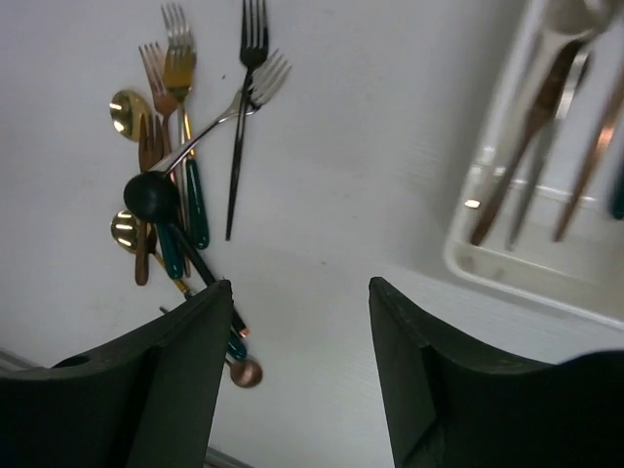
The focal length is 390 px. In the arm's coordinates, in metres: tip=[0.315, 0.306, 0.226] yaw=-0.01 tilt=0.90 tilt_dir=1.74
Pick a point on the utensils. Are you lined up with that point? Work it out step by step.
Utensils: pixel (195, 210)
Spot straight below the gripper: (355, 259)
Gap right in the picture ≈ -0.145 m
Gap up in the picture ≈ 0.046 m
Picture right, in the arm's axes = (cos(yaw), sin(yaw)) = (cos(-0.01), sin(-0.01)) = (1.000, -0.010)
Picture up, in the arm's axes = (-sin(yaw), cos(yaw)) = (0.010, 1.000)
Move = gap right · picture right + gap up · picture up = -0.145 · (1.000, -0.010) + 0.046 · (0.010, 1.000) = (-0.145, 0.047) m
New position = tip + move = (0.315, 0.306) + (-0.145, 0.047) = (0.170, 0.353) m
Distance to move = √((-0.145)² + 0.047²) = 0.152 m
Lined up (within 0.02 m)? 0.152 ≥ 0.02, so no
